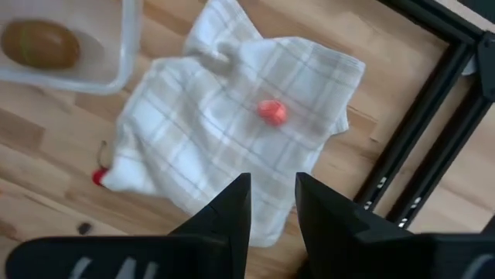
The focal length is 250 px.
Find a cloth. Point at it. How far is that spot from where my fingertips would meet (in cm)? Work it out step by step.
Where the fingertips would meet: pixel (276, 182), depth ≈ 10.9 cm
Cloth: pixel (196, 139), depth ≈ 28.7 cm
Forward = object depth − fingertip depth = 28.7 − 10.9 = 17.8 cm
Right of the fingertips ≈ -7.4 cm
Down from the fingertips ≈ -1.9 cm
Straight-line distance = √(forward² + right² + down²) = √(17.8² + (-7.4)² + (-1.9)²) = 19.4 cm
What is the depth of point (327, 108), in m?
0.256
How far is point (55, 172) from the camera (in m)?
0.320
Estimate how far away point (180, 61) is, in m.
0.274
